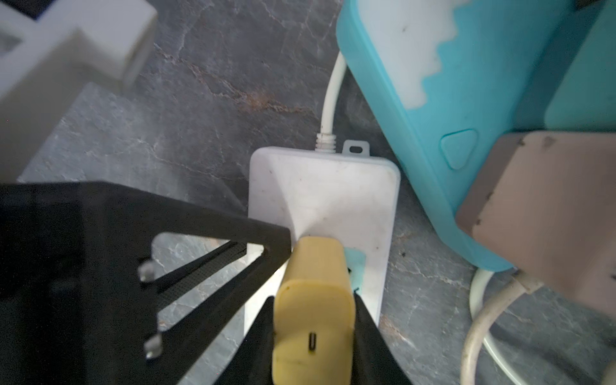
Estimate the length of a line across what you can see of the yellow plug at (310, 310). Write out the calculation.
Actual size ≈ 2.8 cm
Opposite edges: (273, 310), (355, 312)
Size in pixels = √((355 - 273)² + (312 - 310)²) = 82 px
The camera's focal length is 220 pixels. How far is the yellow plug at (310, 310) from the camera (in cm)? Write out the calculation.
Depth = focal length × actual size / size in pixels = 220 × 2.8 / 82 = 7.5 cm
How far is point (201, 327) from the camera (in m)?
0.075
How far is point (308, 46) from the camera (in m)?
0.129
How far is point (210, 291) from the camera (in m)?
0.165
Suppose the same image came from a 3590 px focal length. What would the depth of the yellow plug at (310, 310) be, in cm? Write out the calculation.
Depth = focal length × actual size / size in pixels = 3590 × 2.8 / 82 = 122.6 cm
